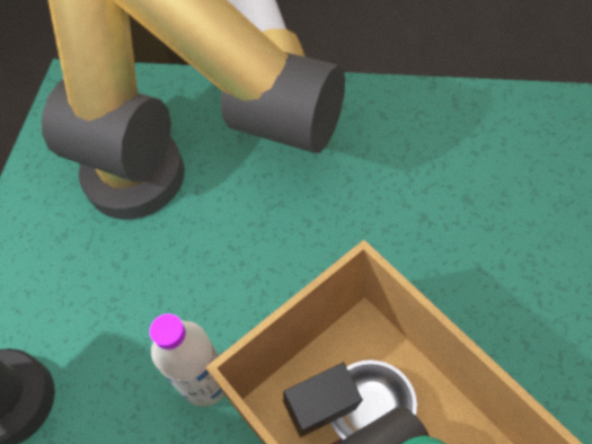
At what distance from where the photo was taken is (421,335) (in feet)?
2.203

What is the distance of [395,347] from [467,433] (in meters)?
0.117

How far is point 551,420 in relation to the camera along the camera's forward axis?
0.545 meters

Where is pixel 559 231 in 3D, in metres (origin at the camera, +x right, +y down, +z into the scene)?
(0.314, 0.011, 0.770)

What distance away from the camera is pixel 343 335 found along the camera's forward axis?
2.390 feet

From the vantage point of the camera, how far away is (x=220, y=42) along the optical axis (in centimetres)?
67.9

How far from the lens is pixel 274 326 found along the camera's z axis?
2.062ft

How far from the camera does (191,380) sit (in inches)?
24.80

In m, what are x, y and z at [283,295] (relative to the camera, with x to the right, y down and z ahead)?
(-0.015, 0.087, 0.765)

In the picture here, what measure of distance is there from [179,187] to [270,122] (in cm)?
19.4

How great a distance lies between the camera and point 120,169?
2.454 ft

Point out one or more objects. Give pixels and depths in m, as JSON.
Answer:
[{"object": "bottle", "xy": [185, 358], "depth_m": 0.605}]

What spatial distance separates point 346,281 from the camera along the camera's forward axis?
678 mm
